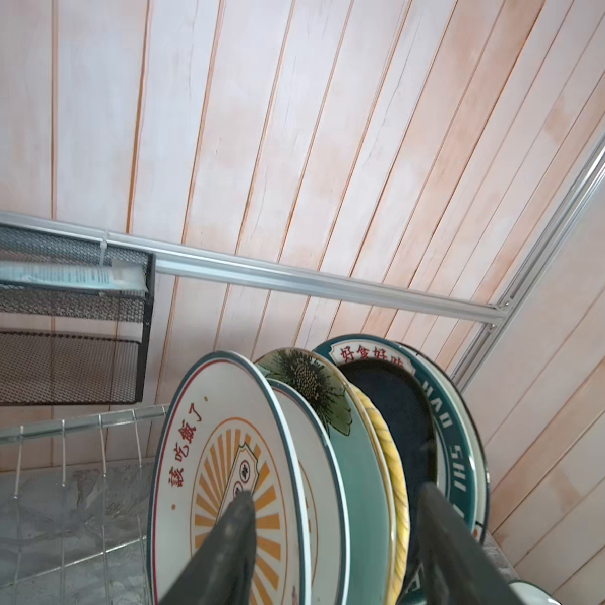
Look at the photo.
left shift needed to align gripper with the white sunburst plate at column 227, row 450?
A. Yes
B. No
A
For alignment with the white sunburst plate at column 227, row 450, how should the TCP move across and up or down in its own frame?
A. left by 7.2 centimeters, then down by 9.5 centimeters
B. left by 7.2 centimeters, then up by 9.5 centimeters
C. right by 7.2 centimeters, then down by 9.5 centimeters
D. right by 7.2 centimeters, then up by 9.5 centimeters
A
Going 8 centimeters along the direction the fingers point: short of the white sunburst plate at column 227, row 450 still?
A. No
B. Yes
B
